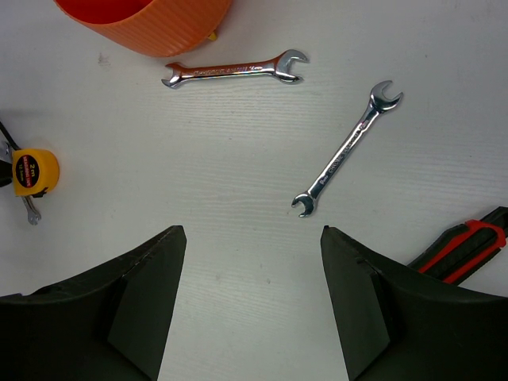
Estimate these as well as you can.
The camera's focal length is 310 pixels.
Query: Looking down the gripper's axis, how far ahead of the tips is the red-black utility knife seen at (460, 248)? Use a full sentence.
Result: Only counting the approach direction, the red-black utility knife seen at (460, 248) is forward of the fingertip plane by 3.7 cm.
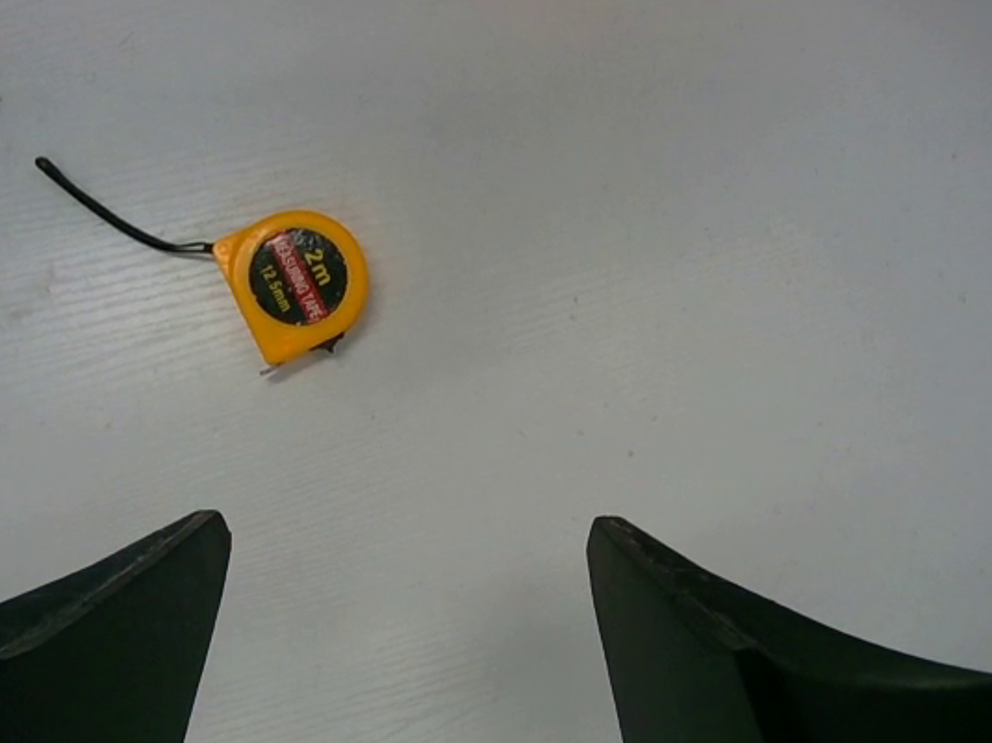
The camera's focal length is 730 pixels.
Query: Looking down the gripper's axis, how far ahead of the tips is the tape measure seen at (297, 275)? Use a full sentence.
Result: Only counting the approach direction, the tape measure seen at (297, 275) is forward of the fingertip plane by 15.9 cm.
